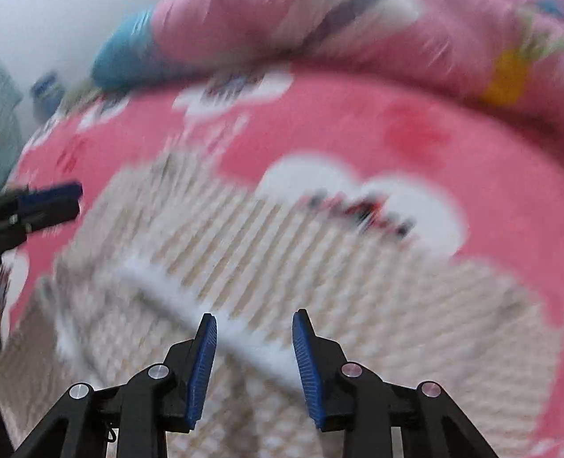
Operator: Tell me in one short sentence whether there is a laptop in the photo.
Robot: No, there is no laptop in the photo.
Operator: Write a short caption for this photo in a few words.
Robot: Gripper over beige cloth on pink bedding
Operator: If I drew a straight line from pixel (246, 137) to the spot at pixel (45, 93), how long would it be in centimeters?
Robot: ~209.0 centimeters.
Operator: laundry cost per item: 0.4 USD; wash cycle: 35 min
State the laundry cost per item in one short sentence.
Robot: The laundry cost per item is 0.4 USD.
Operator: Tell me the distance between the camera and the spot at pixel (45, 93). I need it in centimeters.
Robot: ~123.8 centimeters.
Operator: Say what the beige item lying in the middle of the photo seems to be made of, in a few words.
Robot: Soft, textured fabric
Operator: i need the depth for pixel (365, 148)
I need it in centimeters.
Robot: ~28.8 centimeters.
